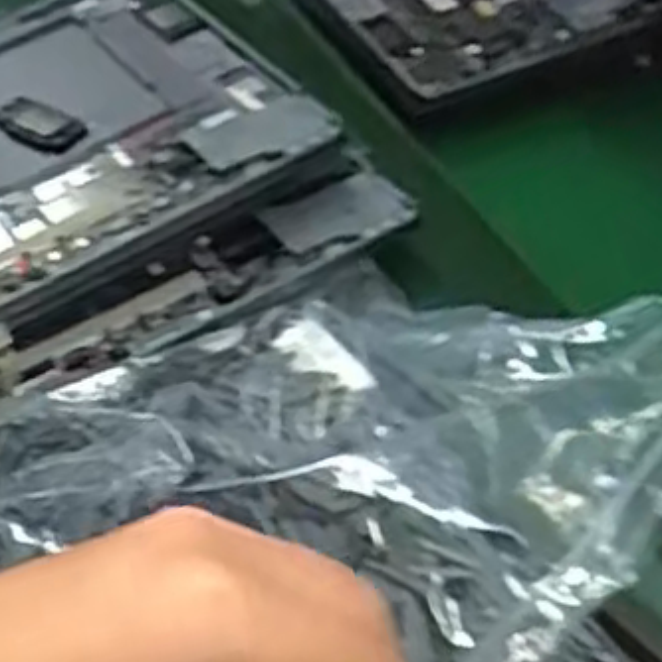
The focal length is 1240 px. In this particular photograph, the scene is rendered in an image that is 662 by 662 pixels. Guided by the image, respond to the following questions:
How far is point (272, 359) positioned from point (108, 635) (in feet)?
0.642

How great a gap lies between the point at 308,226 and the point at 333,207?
14 millimetres

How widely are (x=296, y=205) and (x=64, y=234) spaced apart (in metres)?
0.093

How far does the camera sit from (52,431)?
0.402 meters

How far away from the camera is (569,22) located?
59.0 centimetres

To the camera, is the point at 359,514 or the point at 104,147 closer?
the point at 359,514

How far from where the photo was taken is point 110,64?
505 mm

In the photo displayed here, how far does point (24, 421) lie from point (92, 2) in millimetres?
221

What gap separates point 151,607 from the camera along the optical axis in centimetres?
25.1

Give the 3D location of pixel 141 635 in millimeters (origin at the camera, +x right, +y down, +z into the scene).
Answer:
(-39, 62, 250)

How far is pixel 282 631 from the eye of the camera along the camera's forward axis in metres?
0.254

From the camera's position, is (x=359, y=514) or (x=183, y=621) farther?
(x=359, y=514)

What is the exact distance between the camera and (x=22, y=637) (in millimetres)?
256

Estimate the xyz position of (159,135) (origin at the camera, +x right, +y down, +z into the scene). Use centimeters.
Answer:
(-6.5, -7.4, 46.6)

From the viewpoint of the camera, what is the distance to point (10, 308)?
41.1 centimetres

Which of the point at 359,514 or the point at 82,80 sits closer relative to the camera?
the point at 359,514

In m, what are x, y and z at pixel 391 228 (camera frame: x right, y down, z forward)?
(0.022, -0.038, 0.467)

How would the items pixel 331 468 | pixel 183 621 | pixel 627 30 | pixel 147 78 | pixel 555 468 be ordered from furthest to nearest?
pixel 627 30 → pixel 147 78 → pixel 555 468 → pixel 331 468 → pixel 183 621

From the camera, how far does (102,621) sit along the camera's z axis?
0.252m

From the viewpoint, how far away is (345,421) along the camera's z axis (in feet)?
1.372

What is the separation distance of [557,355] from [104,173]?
17.6 cm

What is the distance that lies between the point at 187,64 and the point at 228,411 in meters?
0.164

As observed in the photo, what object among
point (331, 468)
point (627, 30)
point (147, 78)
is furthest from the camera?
point (627, 30)
